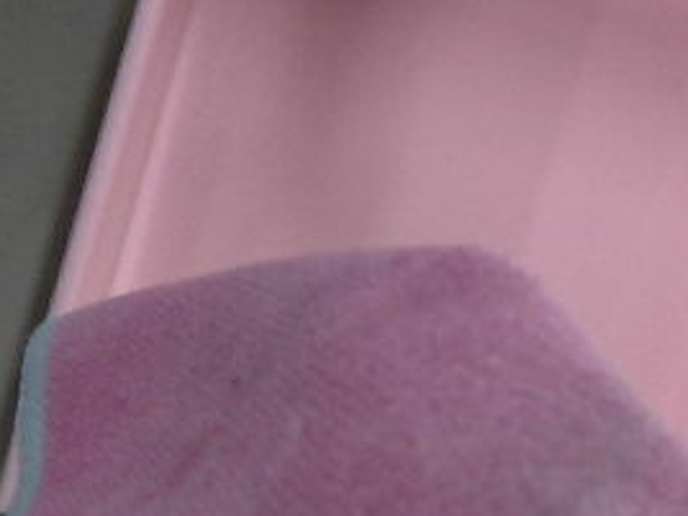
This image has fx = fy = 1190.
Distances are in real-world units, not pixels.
The direct distance between the spot at pixel (152, 163) and the spot at pixel (414, 52) works out to 9.4 centimeters.
From the look of it, the spot at pixel (121, 232) is 38.6 centimeters from the camera.
The distance separating the spot at pixel (522, 240) and the spot at pixel (121, 232) is roughly 13.6 centimeters.
The depth of the spot at pixel (152, 163) is 38.8 centimeters.
The depth at the spot at pixel (24, 50) is 38.1 centimeters.
From the look of it, the spot at pixel (414, 52) is 39.8 centimeters from the camera.
